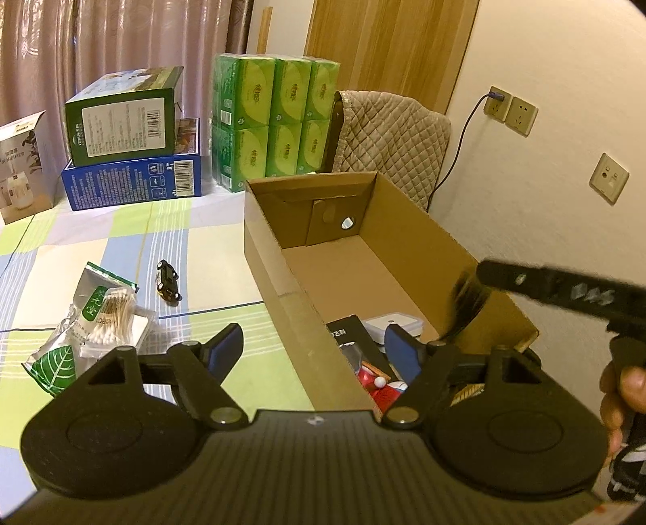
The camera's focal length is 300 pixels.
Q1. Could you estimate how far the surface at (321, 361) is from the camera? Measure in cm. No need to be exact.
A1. 24

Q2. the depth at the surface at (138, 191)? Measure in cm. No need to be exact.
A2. 49

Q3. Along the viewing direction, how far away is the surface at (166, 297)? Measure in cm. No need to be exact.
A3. 35

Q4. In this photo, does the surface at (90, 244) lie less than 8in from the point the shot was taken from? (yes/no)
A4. no

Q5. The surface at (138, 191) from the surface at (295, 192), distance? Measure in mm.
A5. 314

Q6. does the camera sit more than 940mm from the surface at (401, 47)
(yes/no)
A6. no

